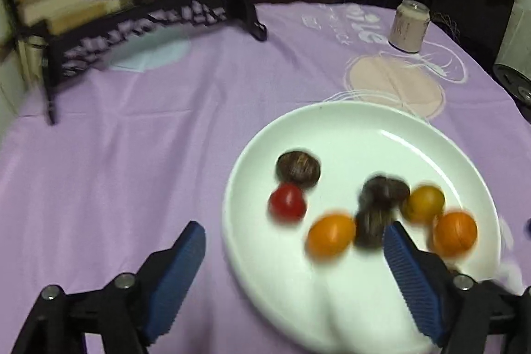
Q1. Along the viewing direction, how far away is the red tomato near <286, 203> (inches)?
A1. 8.7 in

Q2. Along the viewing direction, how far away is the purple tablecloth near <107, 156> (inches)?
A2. 10.4 in

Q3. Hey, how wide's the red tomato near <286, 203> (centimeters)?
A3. 3.0 cm

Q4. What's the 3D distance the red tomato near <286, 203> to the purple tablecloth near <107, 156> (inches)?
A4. 8.1 in

